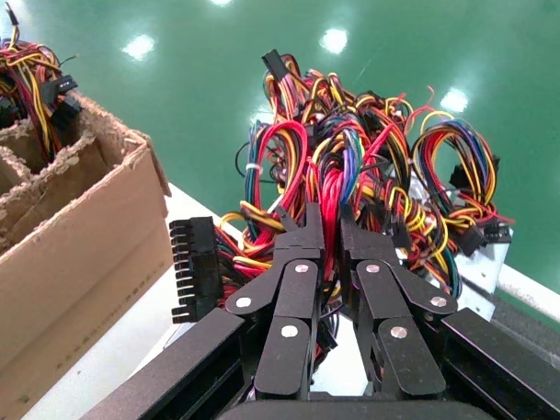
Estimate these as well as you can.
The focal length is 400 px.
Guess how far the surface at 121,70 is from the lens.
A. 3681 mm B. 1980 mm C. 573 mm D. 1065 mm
B. 1980 mm
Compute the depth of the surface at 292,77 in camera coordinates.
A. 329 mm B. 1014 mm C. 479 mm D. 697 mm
A. 329 mm
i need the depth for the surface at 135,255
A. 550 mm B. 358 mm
A. 550 mm
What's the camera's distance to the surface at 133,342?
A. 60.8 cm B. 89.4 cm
A. 60.8 cm
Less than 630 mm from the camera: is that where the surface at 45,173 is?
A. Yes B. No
A. Yes
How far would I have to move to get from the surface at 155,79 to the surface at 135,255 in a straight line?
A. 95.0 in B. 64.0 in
B. 64.0 in
